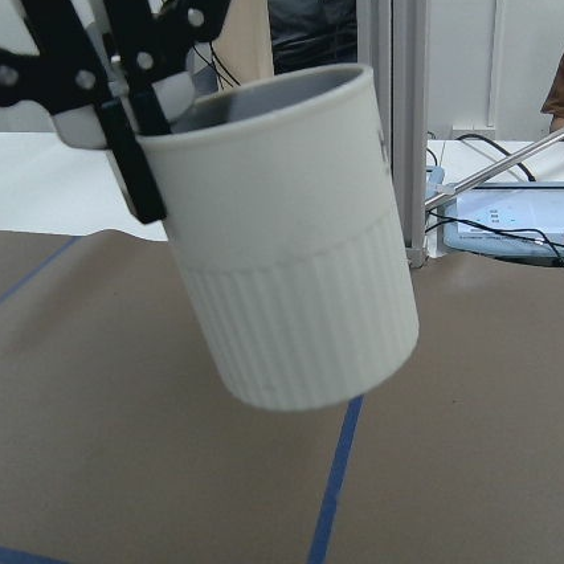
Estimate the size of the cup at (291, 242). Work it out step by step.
Physical span ≈ 13.9 cm
Edge pixels: (250, 83), (332, 402)
Span in pixels = √((332 - 250)² + (402 - 83)²) = 329 px
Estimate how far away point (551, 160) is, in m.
1.147
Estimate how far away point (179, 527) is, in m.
0.384
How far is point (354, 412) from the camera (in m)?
0.464
